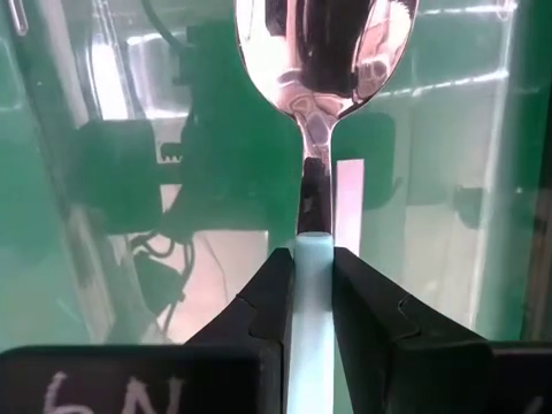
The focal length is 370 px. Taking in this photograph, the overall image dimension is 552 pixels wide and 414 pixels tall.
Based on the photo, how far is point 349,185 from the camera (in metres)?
0.133

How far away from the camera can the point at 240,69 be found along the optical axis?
116mm

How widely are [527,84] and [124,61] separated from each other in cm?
13.5

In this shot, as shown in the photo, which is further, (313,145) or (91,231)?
(91,231)

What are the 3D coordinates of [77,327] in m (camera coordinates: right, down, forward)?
(-0.073, 0.044, 0.139)

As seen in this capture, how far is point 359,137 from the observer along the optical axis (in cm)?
12.8

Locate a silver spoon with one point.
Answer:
[322, 56]

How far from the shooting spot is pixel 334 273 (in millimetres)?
96

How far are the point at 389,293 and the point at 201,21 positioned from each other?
0.304ft

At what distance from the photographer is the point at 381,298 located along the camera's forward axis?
0.074 metres

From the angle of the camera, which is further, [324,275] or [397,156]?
[397,156]

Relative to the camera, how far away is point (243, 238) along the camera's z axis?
0.444 ft

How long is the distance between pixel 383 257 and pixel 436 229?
2.3cm

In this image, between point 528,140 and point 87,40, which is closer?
point 87,40

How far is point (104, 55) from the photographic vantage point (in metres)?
0.111

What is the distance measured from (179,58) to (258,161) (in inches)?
1.58

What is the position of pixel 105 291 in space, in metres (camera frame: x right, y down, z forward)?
(-0.061, 0.030, 0.136)

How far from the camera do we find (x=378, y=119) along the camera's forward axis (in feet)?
0.414
